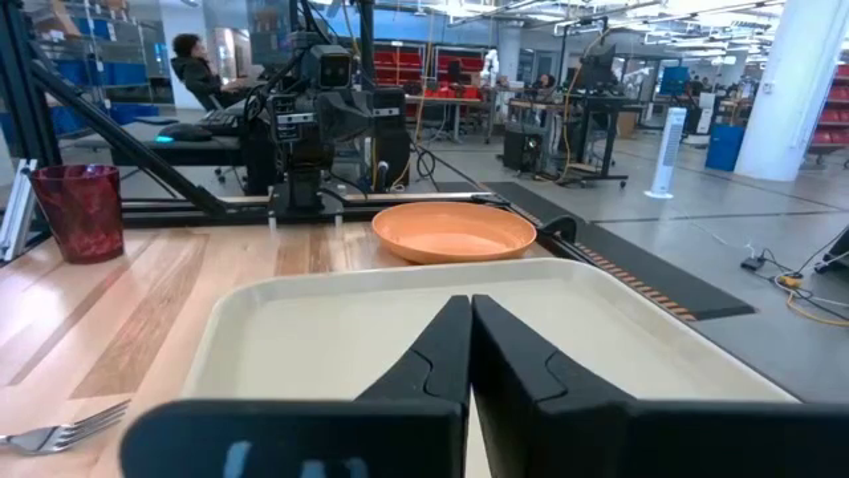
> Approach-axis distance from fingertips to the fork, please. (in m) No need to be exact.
0.14 m
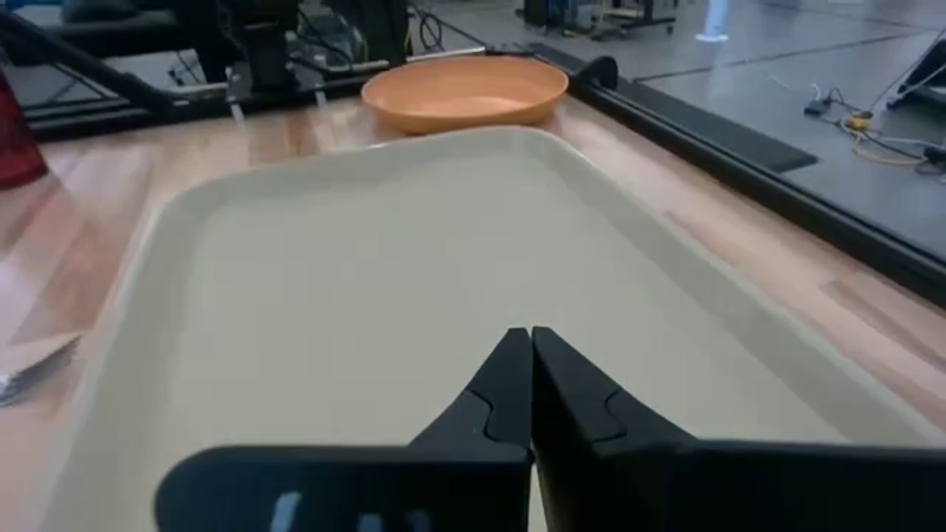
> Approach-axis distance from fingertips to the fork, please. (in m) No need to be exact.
0.14 m
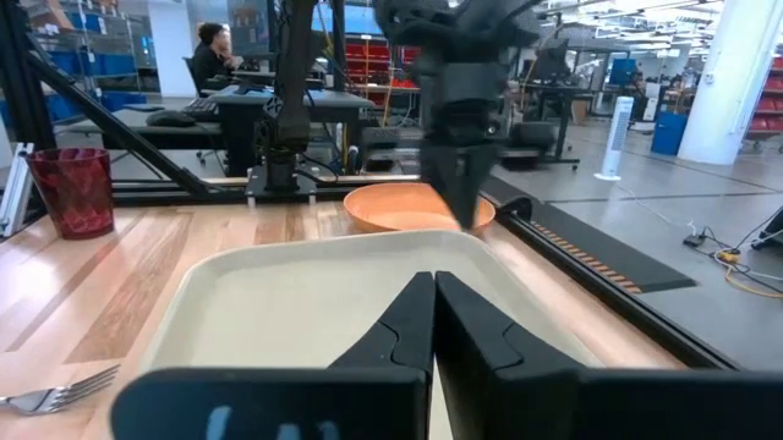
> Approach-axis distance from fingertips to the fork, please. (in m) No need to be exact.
0.13 m
